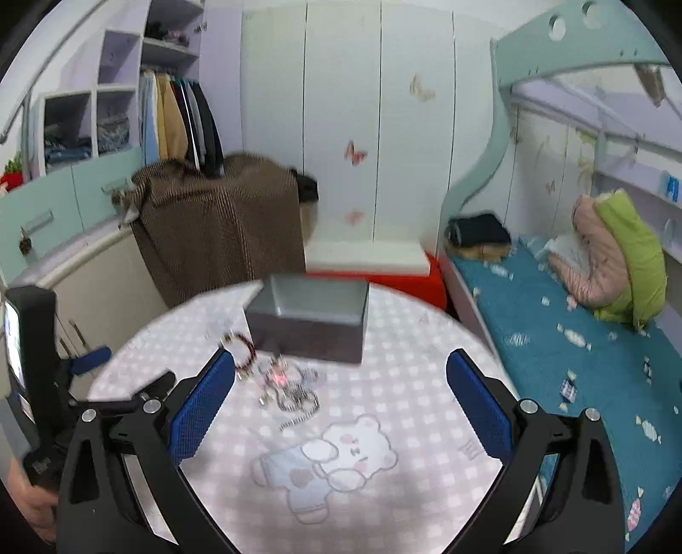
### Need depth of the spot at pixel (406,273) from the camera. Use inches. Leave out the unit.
47.9

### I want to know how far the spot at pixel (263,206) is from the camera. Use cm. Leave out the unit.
82.8

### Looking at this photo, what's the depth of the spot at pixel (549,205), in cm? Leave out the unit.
120.7

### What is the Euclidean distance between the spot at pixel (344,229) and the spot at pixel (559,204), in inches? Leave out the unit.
55.3

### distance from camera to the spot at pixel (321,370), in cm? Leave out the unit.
30.3

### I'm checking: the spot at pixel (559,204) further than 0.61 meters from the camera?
yes

